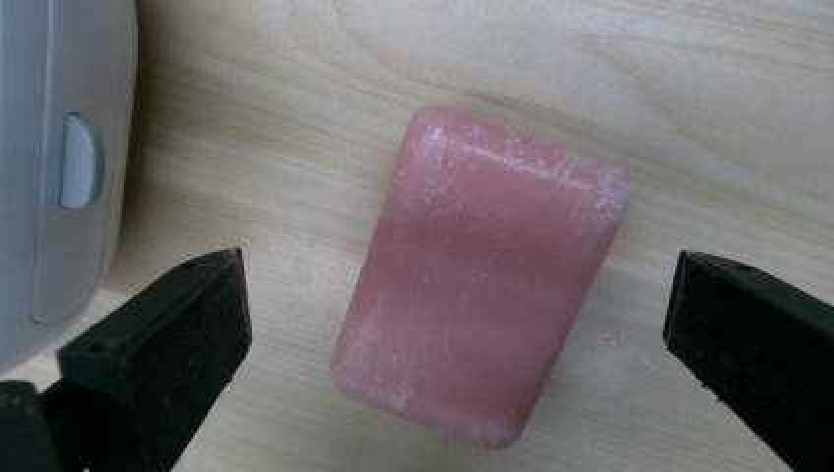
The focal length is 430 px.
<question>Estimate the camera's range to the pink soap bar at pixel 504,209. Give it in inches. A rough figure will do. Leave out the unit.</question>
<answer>4</answer>
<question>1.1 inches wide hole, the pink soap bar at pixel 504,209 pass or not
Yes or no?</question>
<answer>no</answer>
